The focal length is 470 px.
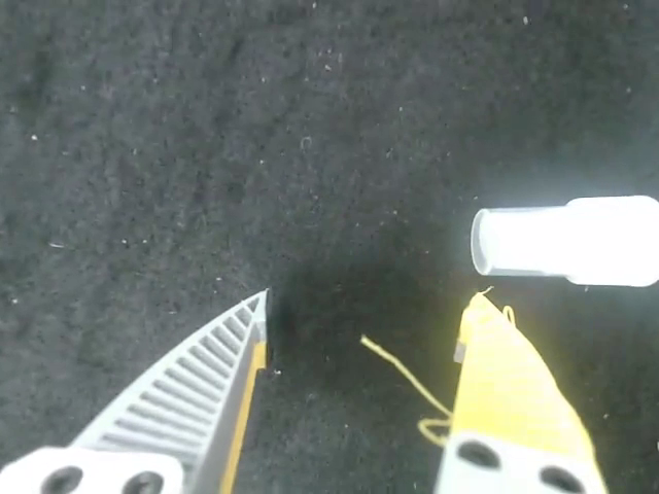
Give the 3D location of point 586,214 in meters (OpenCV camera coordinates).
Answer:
(0.072, -0.007, 0.126)

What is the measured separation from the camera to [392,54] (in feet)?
0.43

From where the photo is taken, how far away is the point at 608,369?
0.15 meters

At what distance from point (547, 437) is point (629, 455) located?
9.9 cm

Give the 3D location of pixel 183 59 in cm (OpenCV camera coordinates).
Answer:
(-3.8, -5.1, 13.1)

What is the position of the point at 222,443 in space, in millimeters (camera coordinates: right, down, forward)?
(-18, 38, 89)

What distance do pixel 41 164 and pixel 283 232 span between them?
0.236ft

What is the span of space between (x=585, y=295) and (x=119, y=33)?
6.18 inches

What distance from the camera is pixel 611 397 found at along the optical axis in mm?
149

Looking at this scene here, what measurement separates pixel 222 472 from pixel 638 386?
133 millimetres

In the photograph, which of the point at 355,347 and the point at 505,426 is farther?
the point at 355,347

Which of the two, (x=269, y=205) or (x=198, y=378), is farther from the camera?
(x=269, y=205)

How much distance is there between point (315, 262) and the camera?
0.455 feet

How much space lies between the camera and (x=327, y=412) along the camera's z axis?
14.5 cm

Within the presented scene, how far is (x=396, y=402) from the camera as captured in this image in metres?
0.14

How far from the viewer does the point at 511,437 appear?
82 mm

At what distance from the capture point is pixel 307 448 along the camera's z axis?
147mm

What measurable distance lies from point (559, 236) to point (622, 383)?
5.9 centimetres

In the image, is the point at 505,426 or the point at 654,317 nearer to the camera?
the point at 505,426

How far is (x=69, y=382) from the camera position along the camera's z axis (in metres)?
0.14
